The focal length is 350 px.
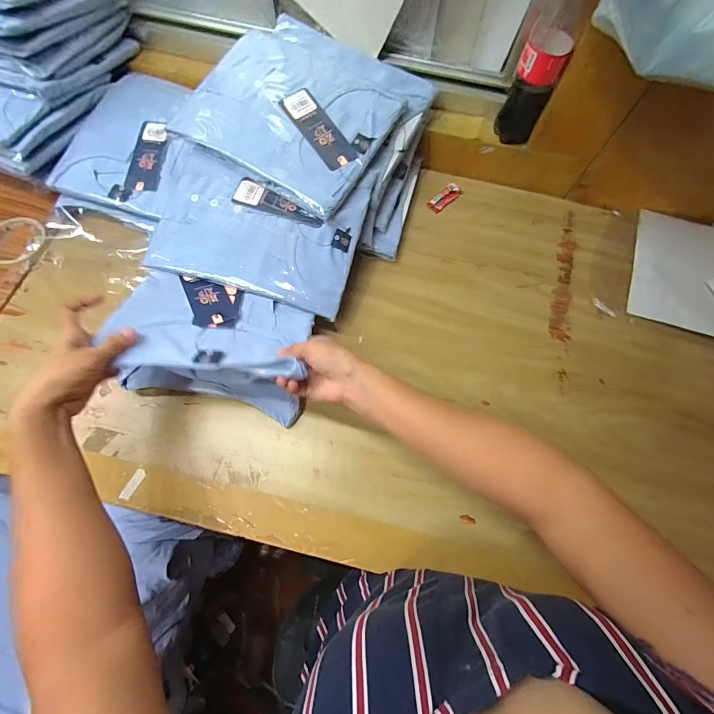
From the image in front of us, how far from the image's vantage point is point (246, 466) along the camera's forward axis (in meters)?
0.418

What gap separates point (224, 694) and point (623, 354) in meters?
1.333

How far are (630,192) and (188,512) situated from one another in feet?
2.586

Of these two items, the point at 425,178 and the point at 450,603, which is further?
the point at 425,178

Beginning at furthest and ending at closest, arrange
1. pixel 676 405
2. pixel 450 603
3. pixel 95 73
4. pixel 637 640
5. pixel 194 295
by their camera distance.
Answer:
pixel 95 73 > pixel 676 405 > pixel 194 295 > pixel 450 603 > pixel 637 640

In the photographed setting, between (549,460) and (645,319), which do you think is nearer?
(549,460)

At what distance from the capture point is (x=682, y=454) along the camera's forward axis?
458 millimetres

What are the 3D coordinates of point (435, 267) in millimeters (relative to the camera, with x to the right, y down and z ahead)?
(117, -134, 527)

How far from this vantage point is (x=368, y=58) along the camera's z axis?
0.515m

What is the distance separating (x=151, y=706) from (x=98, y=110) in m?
0.723

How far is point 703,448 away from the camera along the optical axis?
0.461 metres

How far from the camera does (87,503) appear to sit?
0.968ft

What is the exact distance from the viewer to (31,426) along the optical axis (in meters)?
0.278

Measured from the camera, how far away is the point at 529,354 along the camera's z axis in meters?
0.492

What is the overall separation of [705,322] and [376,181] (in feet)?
1.687

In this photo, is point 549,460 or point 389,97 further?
point 389,97

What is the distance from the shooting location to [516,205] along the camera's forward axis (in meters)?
0.584

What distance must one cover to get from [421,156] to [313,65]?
0.686 feet

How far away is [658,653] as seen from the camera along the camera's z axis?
185 millimetres

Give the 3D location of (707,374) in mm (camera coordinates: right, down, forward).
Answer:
(482, 24, 483)

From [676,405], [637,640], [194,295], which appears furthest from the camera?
[676,405]

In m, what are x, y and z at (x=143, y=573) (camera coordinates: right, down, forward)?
(-0.273, 0.277, 0.450)

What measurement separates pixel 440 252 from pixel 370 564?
43.5 cm
